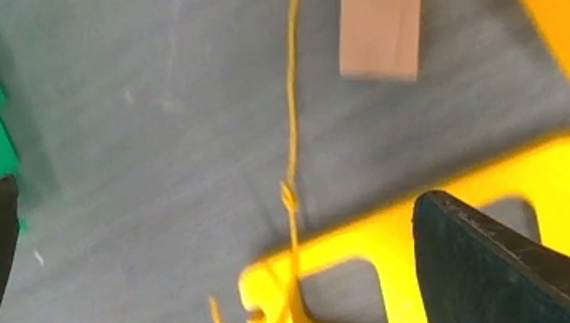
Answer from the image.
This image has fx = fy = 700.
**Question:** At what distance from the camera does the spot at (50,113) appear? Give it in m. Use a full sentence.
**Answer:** The estimated depth of the spot at (50,113) from the camera is 0.281 metres.

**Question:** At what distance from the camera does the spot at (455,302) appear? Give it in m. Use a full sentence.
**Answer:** The estimated depth of the spot at (455,302) from the camera is 0.126 metres.

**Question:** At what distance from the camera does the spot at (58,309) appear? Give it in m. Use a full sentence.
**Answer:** The estimated depth of the spot at (58,309) from the camera is 0.303 metres.

